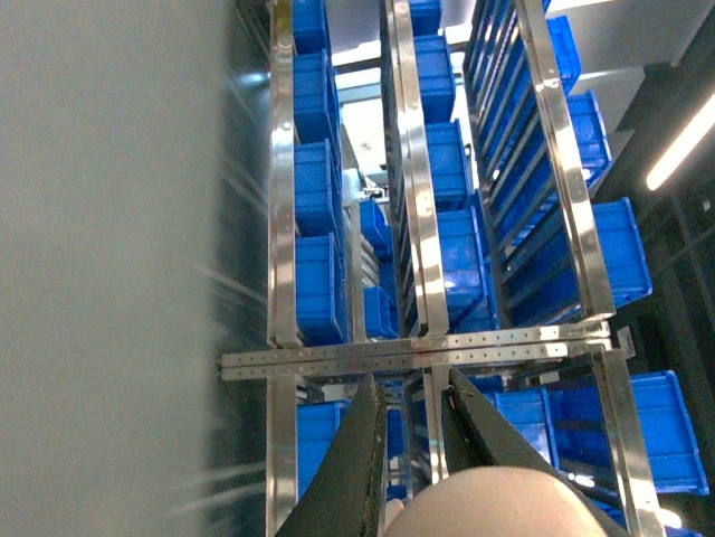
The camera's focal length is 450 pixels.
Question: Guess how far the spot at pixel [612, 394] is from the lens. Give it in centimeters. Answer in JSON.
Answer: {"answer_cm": 140.9}

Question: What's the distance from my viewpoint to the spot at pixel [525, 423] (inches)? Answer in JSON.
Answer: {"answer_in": 58.7}

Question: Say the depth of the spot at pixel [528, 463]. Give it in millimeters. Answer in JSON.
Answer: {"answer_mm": 69}

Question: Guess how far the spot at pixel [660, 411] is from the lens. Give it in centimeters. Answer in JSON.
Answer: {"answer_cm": 140.1}

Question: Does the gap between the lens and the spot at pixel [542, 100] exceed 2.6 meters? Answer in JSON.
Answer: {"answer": false}

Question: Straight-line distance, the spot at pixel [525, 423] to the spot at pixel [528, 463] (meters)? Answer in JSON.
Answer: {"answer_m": 1.573}

